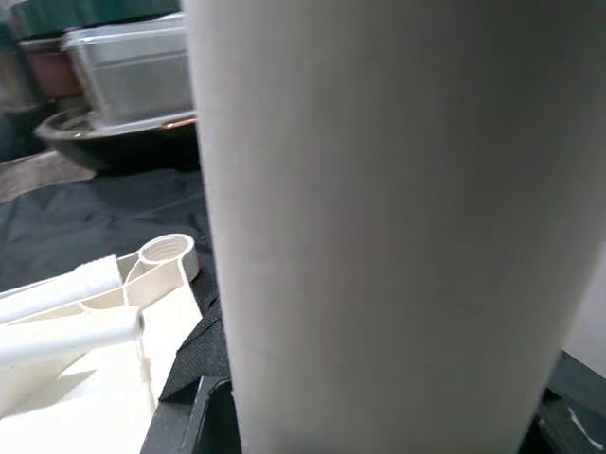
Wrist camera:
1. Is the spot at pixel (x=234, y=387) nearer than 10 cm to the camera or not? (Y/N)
Y
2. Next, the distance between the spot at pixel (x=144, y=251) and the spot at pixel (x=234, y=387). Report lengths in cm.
28.6 cm
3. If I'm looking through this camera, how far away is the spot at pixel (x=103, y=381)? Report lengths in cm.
23.1 cm
